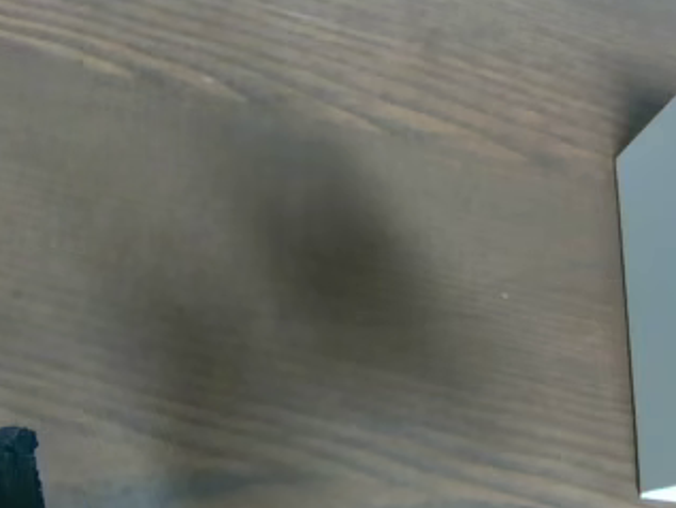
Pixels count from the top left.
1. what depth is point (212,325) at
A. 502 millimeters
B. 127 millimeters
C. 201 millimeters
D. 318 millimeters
D.
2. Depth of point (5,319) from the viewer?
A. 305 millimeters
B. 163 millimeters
A.
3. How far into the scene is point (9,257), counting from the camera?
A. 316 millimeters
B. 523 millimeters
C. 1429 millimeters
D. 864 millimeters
A.
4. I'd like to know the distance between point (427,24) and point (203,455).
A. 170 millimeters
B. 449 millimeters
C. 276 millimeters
C.
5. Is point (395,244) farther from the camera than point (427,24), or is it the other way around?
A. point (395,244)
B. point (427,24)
B.
